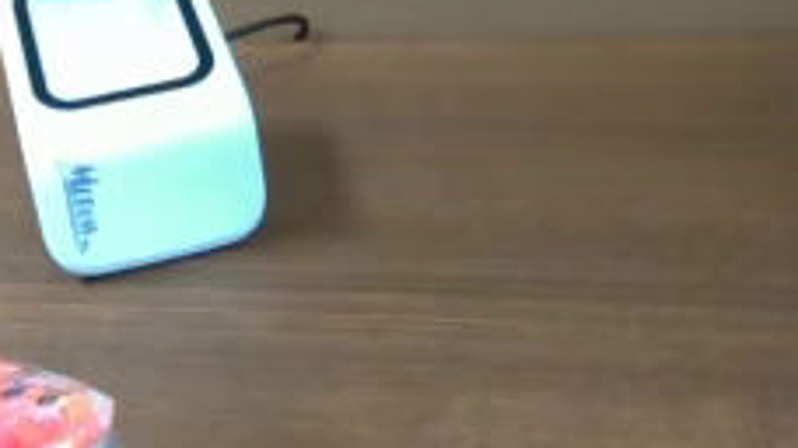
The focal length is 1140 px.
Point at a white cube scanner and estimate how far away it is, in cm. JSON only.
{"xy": [131, 106], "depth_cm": 43.2}
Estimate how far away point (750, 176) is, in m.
0.47
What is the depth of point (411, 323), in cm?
40.2
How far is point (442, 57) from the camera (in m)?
0.59
